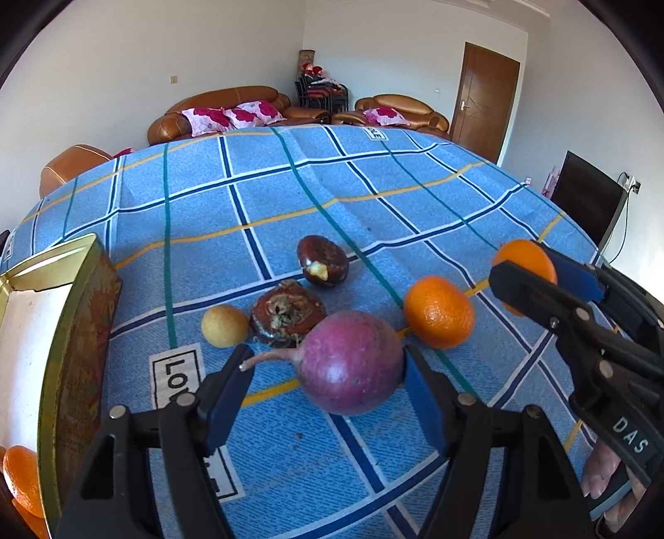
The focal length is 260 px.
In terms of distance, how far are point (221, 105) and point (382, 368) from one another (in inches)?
116.39

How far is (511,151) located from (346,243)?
434.1cm

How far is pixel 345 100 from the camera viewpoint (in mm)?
3201

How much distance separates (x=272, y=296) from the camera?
0.14 m

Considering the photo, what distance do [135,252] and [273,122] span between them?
2.77 m

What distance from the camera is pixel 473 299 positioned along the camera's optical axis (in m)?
0.18

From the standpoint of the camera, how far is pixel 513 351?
0.488ft

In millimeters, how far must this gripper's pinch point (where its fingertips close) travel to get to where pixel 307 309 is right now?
24

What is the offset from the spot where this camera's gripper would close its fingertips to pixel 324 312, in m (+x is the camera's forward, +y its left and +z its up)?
(0.011, 0.000, 0.018)

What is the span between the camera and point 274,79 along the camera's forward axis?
107.14 inches

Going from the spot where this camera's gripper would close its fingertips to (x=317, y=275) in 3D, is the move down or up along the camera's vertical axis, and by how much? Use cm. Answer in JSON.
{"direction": "up", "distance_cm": 4.0}

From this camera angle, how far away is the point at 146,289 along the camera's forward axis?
0.539 feet

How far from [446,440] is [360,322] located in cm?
5.7

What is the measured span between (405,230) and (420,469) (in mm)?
211

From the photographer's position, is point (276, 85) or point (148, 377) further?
point (276, 85)

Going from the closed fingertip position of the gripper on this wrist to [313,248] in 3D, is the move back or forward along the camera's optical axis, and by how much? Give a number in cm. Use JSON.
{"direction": "forward", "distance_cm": 4.1}

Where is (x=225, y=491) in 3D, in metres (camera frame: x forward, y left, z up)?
(0.084, 0.048, -0.100)

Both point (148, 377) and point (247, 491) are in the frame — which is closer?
point (247, 491)

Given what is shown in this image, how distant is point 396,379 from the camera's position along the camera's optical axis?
0.10 m

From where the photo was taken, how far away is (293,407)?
0.399 ft

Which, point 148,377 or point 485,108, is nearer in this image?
point 148,377

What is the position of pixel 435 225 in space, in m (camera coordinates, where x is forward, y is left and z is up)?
(0.255, -0.122, 0.063)

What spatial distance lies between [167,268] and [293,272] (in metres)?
0.11

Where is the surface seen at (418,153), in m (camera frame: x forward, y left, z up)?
(0.352, -0.151, 0.210)

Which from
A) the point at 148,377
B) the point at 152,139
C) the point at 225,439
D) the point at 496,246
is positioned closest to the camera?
the point at 225,439

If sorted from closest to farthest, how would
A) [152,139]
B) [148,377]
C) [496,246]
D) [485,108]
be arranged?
[148,377], [496,246], [152,139], [485,108]

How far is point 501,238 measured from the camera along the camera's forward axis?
249 millimetres
